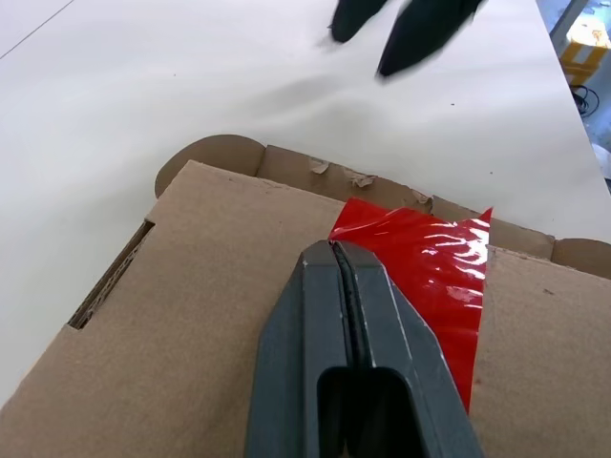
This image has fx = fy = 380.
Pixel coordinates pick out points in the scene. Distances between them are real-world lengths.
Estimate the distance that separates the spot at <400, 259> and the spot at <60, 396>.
8.4 centimetres
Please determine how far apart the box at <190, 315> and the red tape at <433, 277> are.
6.1 centimetres
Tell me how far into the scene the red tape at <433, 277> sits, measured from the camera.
9.6 centimetres
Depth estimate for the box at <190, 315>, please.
9.1 centimetres
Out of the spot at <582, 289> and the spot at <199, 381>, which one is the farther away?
The spot at <582, 289>
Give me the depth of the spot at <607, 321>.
9.7 centimetres
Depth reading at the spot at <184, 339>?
8.7 centimetres
